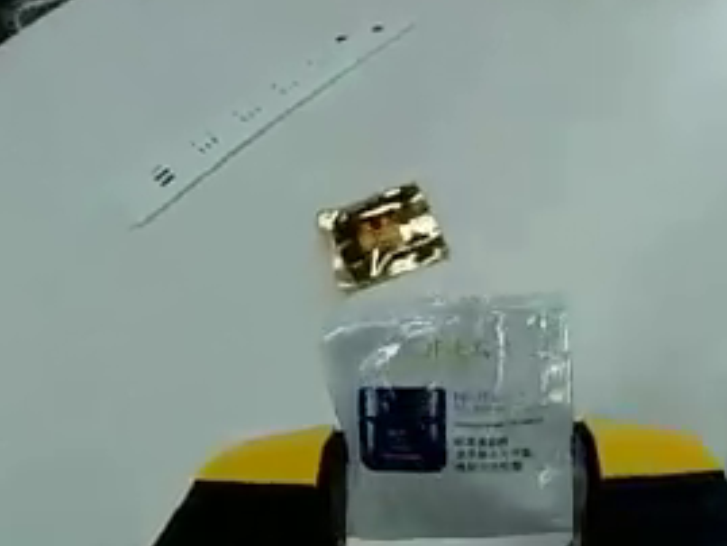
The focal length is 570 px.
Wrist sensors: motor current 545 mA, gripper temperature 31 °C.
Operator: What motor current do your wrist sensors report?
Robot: The motor current is 545 mA.
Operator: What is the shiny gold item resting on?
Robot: The shiny gold item is resting on a white surface.
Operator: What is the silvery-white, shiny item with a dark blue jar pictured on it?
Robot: A sachet or packet
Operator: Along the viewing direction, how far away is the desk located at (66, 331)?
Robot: about 33.5 cm
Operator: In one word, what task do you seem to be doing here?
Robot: Grasping
